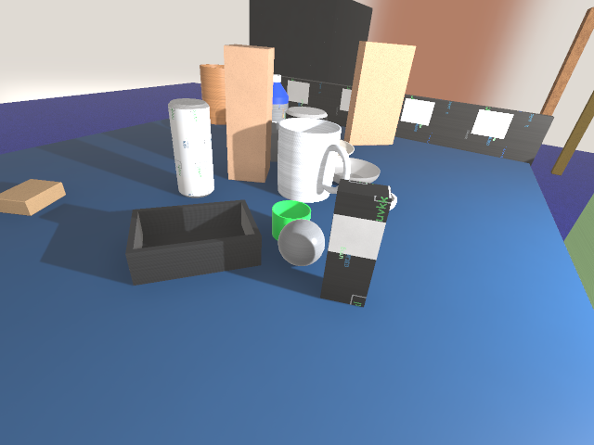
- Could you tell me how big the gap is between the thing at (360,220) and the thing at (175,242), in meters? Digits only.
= 0.07
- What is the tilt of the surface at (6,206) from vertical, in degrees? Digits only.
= 0
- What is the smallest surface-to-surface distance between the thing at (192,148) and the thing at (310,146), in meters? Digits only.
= 0.10
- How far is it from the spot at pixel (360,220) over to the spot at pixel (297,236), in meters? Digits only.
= 0.08
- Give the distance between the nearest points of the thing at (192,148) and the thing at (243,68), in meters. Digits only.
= 0.04
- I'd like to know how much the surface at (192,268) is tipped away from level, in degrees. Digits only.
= 90
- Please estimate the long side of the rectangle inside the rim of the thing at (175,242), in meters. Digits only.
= 0.12
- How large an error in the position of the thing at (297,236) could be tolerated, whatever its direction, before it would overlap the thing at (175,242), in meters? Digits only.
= 0.02
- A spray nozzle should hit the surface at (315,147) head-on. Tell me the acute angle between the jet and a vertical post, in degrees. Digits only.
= 90
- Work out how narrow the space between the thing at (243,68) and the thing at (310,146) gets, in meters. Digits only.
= 0.02
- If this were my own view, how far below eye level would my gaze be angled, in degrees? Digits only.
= 31
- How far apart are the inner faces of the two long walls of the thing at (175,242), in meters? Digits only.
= 0.07
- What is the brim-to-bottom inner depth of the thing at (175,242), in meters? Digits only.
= 0.03
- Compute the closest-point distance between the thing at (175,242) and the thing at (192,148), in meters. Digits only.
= 0.09
